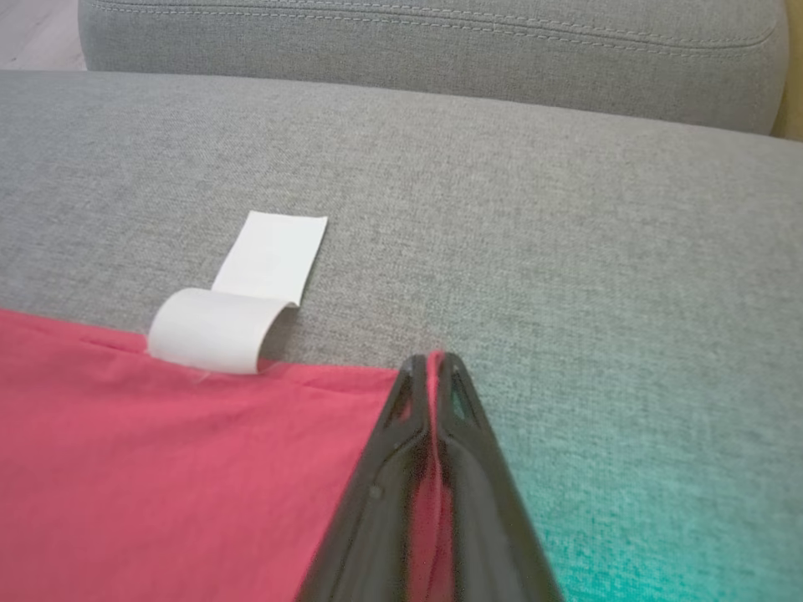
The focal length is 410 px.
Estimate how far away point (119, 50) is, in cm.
29.7
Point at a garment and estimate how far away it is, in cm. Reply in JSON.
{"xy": [112, 475], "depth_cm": 8.6}
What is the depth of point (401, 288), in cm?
11.3
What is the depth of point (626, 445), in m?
0.093
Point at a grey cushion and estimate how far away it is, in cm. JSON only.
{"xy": [662, 59], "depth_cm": 24.2}
